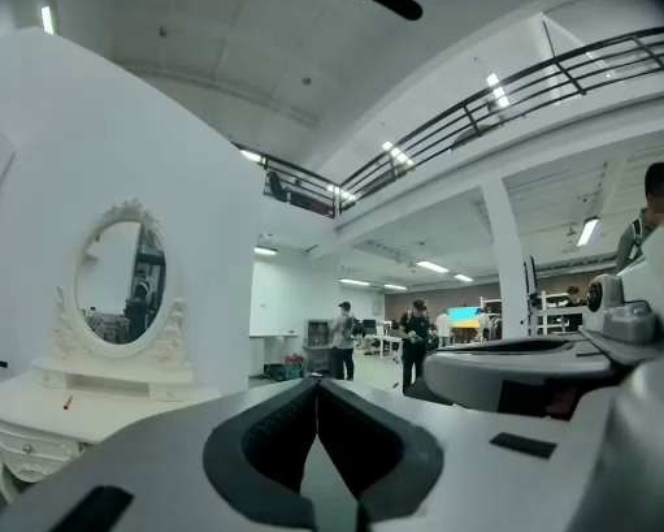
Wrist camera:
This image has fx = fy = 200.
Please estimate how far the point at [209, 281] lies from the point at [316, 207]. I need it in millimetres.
2998 mm
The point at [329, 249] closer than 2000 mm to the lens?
no
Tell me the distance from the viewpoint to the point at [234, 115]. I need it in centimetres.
363.6 cm
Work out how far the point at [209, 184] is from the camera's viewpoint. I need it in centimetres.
93.5 cm
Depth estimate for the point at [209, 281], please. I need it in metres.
0.862 m
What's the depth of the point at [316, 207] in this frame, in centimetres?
360.3 cm
